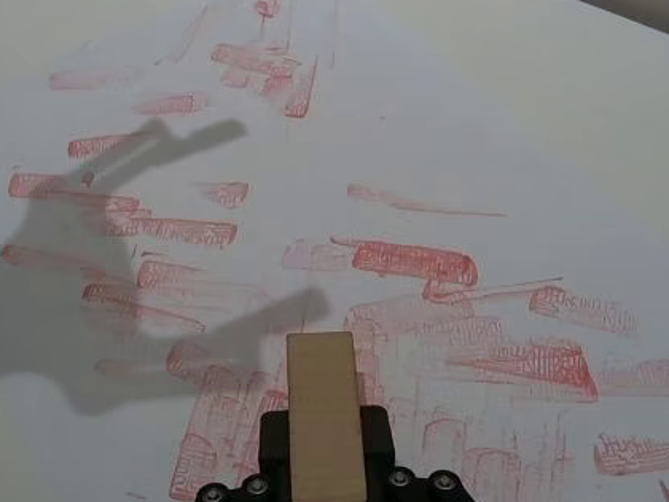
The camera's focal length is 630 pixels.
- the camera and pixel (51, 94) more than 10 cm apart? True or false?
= True.
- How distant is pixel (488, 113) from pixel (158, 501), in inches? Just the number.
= 6.7
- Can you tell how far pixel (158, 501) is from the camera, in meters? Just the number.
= 0.177
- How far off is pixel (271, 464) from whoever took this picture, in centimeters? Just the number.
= 15.4
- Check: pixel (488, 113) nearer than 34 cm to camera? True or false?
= True.
